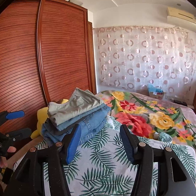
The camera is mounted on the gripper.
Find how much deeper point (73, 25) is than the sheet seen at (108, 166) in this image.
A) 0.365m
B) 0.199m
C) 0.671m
C
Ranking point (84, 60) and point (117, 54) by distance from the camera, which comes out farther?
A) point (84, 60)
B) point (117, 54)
B
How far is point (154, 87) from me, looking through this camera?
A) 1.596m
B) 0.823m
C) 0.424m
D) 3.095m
A
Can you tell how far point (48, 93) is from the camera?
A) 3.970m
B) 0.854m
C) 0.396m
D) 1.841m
B
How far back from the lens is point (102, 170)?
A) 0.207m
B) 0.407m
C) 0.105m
A
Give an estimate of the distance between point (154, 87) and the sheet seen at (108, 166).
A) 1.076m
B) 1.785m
B
